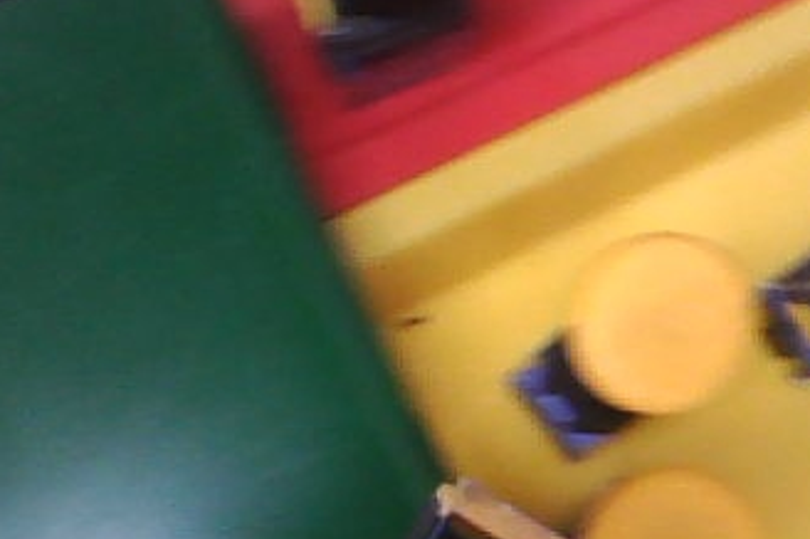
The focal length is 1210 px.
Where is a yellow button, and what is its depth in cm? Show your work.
Position in the image: (658, 332)
Opposite edges: (569, 323), (751, 323)
Size in pixels = 751 − 569 = 182 px
True size ≈ 3.8 cm
Distance = focal length × true size / size in pixels = 1210 × 3.8 / 182 = 25.3 cm
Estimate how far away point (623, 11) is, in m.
0.341
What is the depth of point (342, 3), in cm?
28.3
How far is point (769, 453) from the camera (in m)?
0.323
